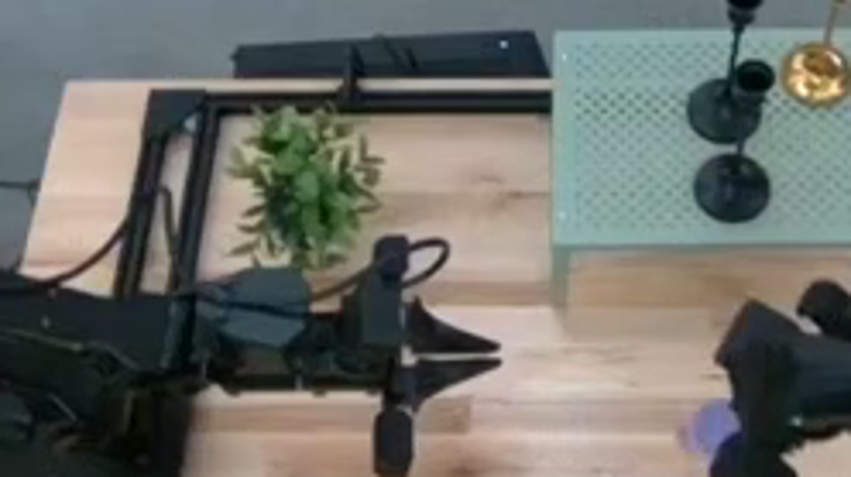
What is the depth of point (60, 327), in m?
0.77
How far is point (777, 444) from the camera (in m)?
0.81
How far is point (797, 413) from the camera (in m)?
0.69
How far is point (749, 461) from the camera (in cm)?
78.4
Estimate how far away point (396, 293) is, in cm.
85.9
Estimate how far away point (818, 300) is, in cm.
84.9
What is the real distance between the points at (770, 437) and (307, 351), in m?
0.35
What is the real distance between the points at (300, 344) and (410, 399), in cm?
9.1
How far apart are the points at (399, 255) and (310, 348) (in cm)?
9.7
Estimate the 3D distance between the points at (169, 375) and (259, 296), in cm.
11.3
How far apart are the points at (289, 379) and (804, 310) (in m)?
0.39
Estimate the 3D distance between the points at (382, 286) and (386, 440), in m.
0.13
